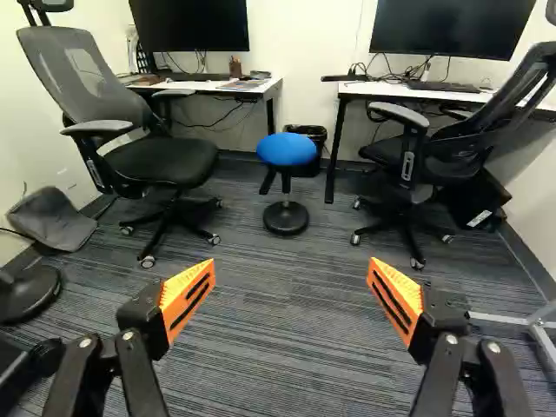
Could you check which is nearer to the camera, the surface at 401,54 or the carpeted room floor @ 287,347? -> the carpeted room floor @ 287,347
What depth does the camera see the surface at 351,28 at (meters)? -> ~1.422 m
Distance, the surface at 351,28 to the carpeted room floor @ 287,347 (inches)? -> ~79.4 in
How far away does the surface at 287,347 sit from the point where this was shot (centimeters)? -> ~88.9 cm
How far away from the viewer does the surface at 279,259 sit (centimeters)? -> ~124.4 cm
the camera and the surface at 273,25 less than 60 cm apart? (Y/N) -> N
